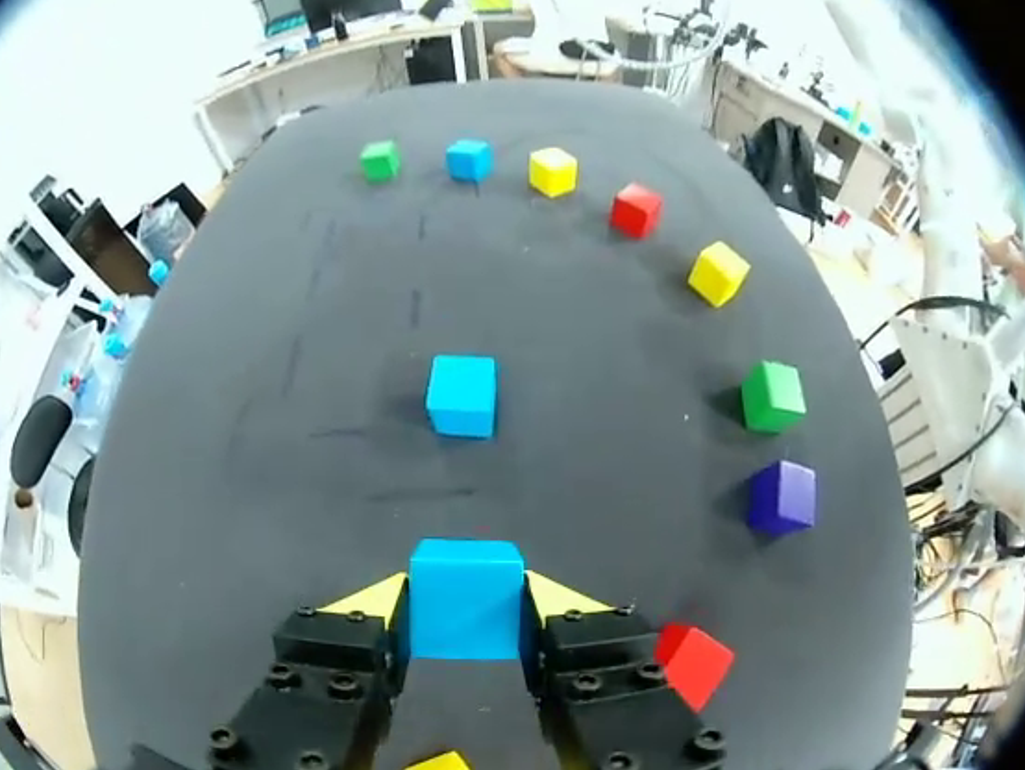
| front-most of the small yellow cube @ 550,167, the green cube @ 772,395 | green cube |
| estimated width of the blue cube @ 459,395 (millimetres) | 32 |
